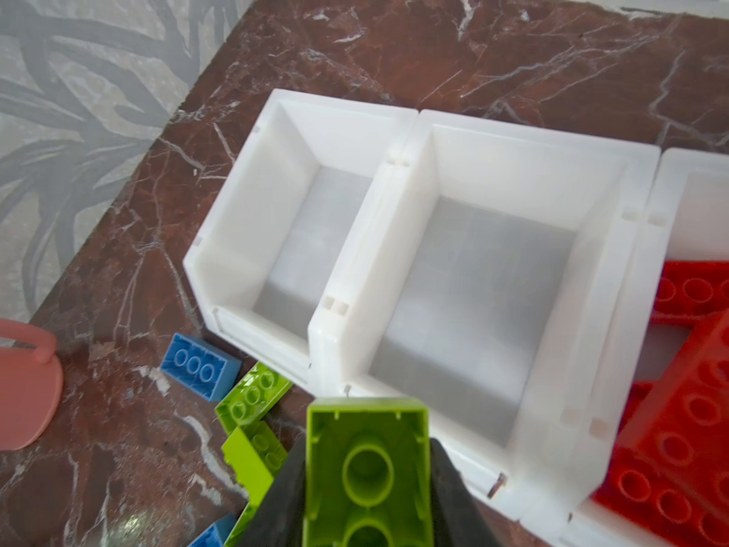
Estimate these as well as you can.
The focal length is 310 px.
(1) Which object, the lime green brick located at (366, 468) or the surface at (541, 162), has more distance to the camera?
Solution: The farther one is the surface at (541, 162).
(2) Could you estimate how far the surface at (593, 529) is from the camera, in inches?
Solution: Approximately 5.5 inches.
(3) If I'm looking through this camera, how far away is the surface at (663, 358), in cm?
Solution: The camera is 18.0 centimetres from the surface at (663, 358).
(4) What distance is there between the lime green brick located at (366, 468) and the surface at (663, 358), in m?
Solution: Somewhere around 0.202 metres.
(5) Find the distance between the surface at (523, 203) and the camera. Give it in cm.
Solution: The surface at (523, 203) sits about 21.0 centimetres away.
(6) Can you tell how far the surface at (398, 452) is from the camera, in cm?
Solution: Its depth is about 7.8 centimetres.
